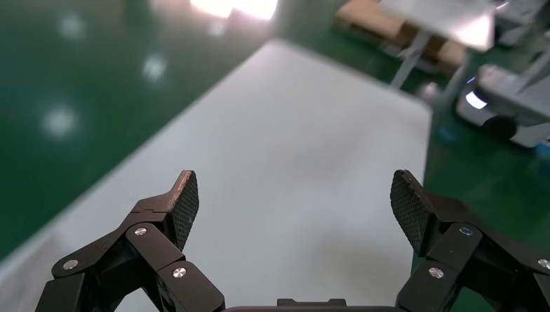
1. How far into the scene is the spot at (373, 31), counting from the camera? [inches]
Approximately 43.1 in
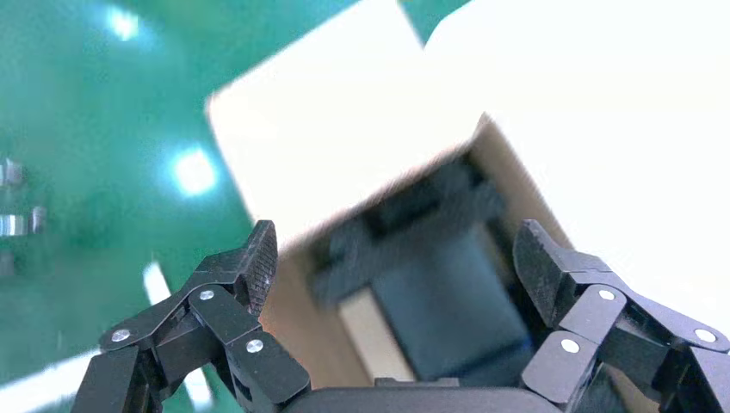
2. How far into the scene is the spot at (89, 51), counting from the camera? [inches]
Approximately 25.1 in
